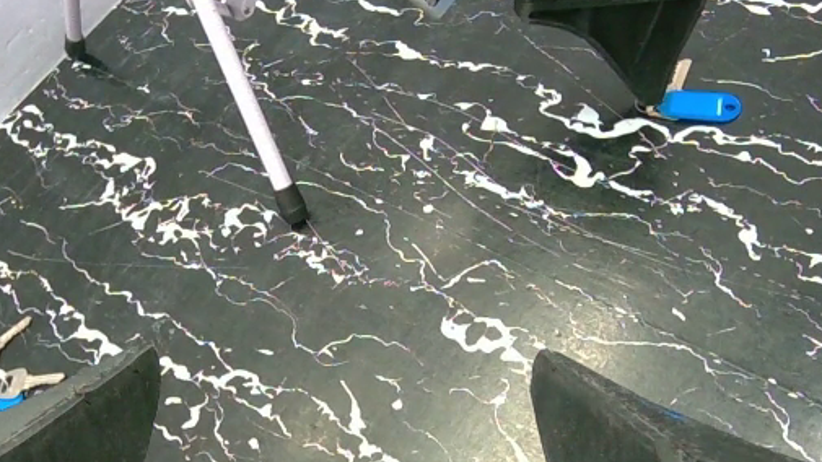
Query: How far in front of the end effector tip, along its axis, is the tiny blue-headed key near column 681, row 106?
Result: Roughly 26.8 centimeters
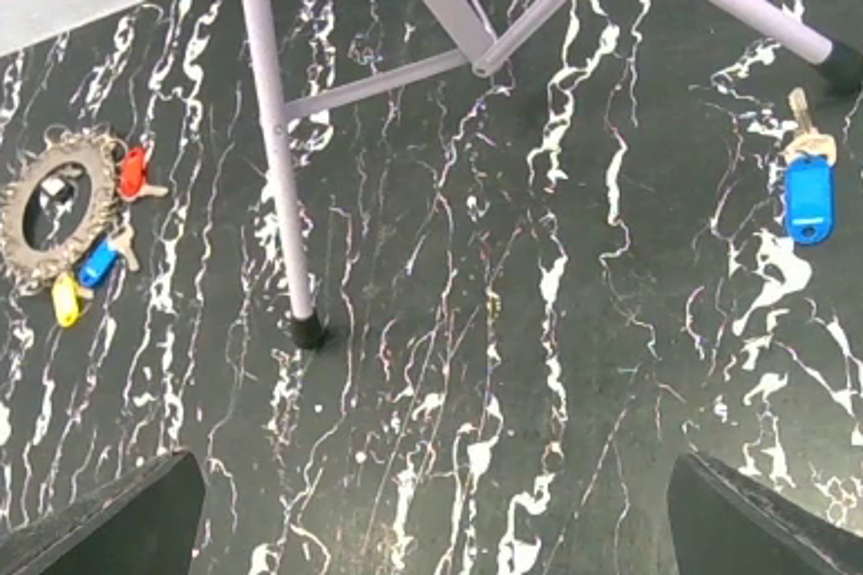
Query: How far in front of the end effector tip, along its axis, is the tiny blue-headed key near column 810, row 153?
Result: Roughly 29.4 centimeters
